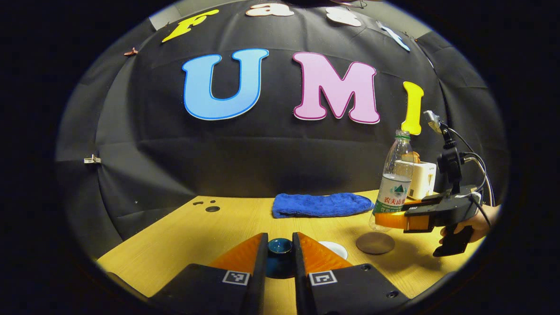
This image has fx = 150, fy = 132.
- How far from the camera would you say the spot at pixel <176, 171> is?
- 0.54 meters.
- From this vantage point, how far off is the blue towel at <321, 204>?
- 0.50 meters.
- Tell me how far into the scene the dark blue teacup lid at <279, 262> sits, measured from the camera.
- 0.10 meters.
